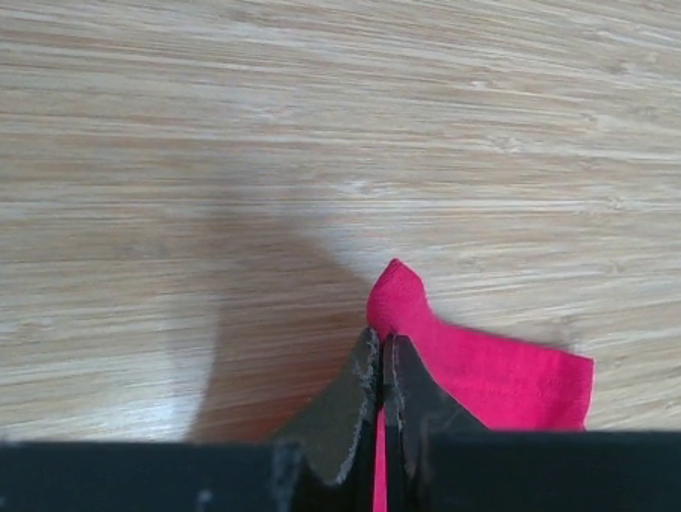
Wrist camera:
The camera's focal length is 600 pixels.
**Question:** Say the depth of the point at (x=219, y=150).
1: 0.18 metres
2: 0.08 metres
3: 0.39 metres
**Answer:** 1

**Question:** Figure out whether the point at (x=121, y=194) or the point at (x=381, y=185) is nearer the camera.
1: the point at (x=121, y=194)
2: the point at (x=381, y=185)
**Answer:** 1

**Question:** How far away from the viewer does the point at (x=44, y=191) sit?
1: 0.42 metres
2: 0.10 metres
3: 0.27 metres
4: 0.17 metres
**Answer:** 4

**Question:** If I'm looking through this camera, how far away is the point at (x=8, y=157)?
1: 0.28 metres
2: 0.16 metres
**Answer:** 2

